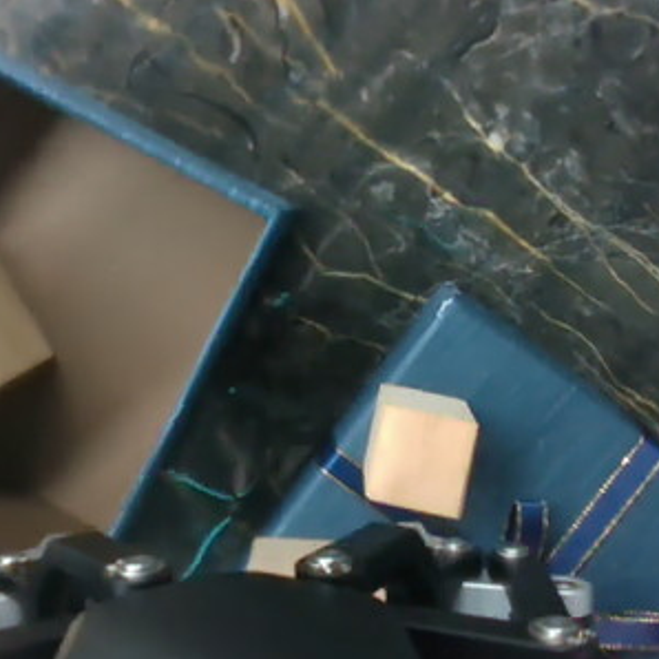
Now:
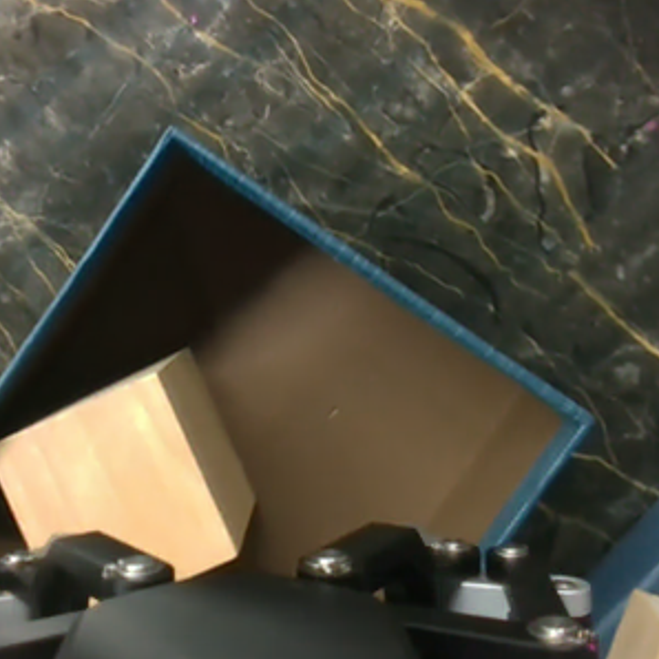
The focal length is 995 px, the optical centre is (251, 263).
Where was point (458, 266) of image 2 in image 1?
[214, 109]
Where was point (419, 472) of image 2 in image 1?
[200, 308]
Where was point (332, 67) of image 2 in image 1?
out of view
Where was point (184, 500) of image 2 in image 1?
out of view
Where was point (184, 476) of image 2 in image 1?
out of view
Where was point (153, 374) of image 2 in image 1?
out of view
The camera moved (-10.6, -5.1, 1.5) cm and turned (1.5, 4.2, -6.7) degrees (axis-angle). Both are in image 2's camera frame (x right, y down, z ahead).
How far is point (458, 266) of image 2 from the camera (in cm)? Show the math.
Match in image 1: (214, 109)
Lens distortion: small
Without the rotation = (214, 109) rotated by (-1.5, -4.2, 6.7) degrees = (158, 127)
Parallax in x = 158 - 458 = -300 px
Pixels from centre = 158 - 251 = -93 px
Depth = (focal length · move right - pixels from centre · move ahead) / parallax = (995 · (-10.6) - (-93) · 1.5) / (-300) = (-10547 - (-139.5)) / (-300) = -10407.5 / (-300) = 34.7 cm
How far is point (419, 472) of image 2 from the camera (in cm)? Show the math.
Match in image 1: (200, 308)
Lens distortion: small
Without the rotation = (200, 308) rotated by (-1.5, -4.2, 6.7) degrees = (120, 324)
Parallax in x = 120 - 419 = -299 px
Pixels from centre = 120 - 251 = -131 px
Depth = (focal length · move right - pixels from centre · move ahead) / parallax = (995 · (-10.6) - (-131) · 1.5) / (-299) = (-10547 - (-196.5)) / (-299) = -10350.5 / (-299) = 34.6 cm
